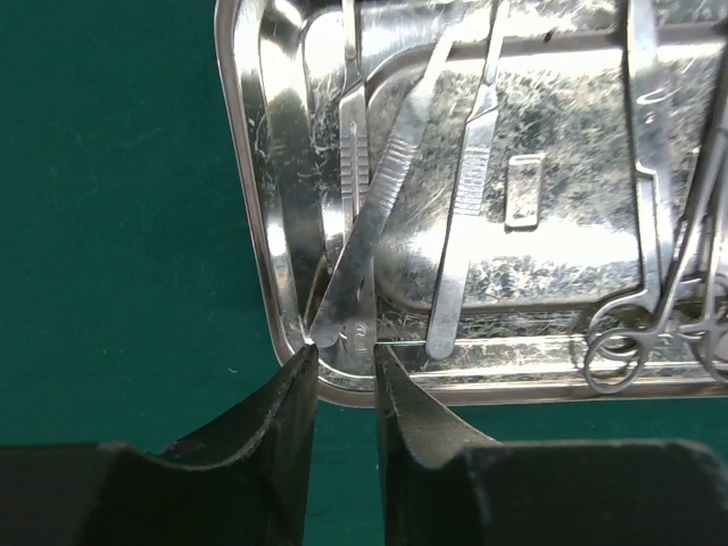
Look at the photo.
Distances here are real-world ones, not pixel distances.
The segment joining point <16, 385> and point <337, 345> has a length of 15 cm.
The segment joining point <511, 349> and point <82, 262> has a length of 17 cm.
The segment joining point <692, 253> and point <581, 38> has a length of 8 cm.
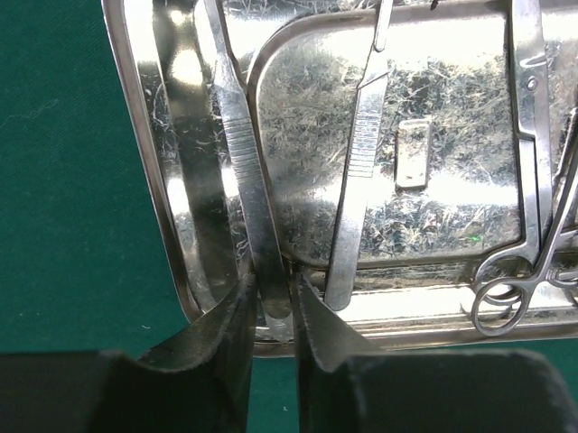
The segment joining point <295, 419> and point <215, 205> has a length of 12 cm.
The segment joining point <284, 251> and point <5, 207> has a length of 11 cm.
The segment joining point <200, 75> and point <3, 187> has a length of 9 cm.
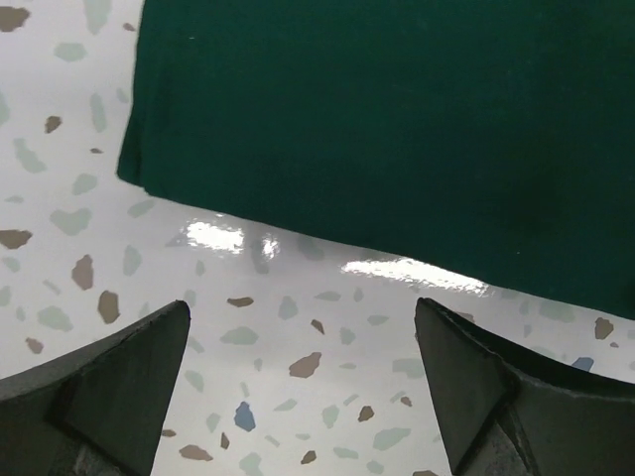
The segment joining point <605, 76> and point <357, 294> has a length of 15 cm.
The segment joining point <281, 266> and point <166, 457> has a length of 15 cm.
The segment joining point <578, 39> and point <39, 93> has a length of 25 cm.
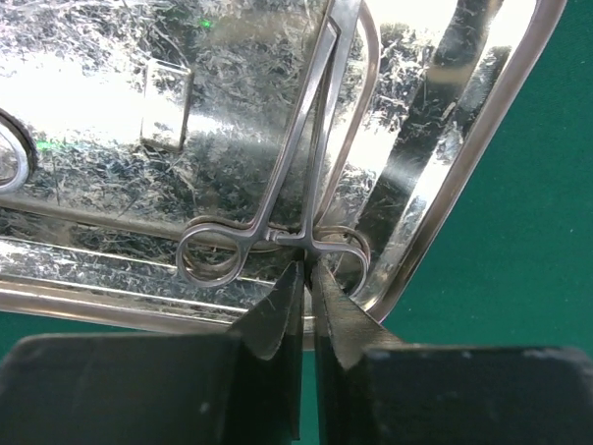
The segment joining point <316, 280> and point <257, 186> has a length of 4 cm.
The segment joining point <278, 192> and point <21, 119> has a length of 8 cm.
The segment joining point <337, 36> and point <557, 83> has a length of 7 cm.
